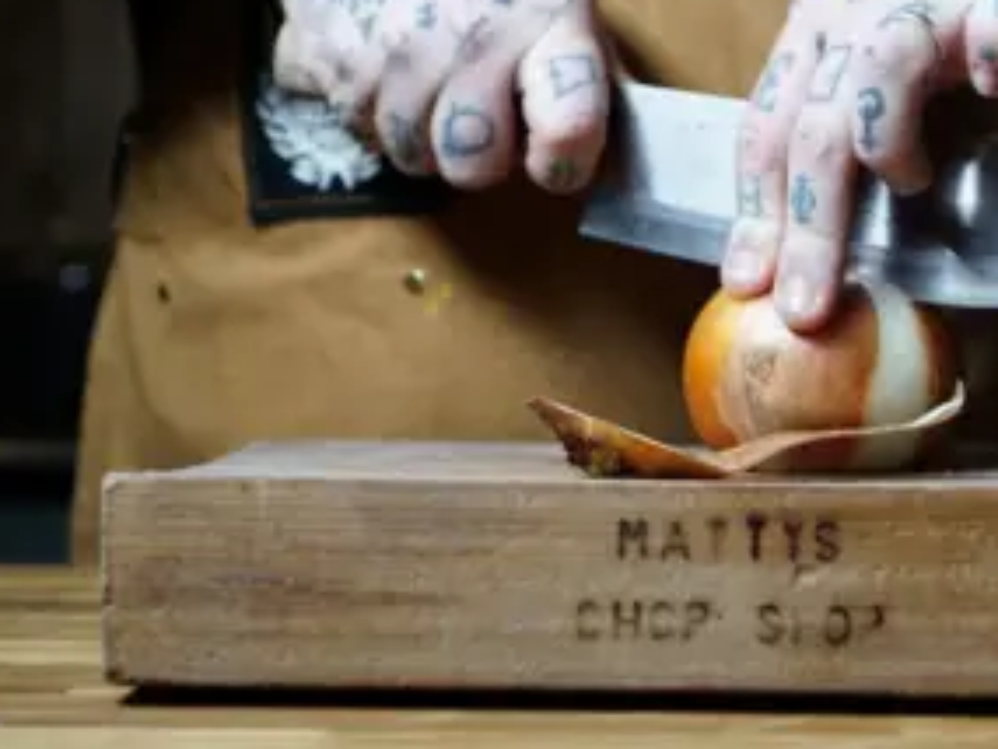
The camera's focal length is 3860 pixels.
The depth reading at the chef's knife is 121.5 cm.
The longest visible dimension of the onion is 8.4 cm.
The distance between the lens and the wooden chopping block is 109.3 cm.
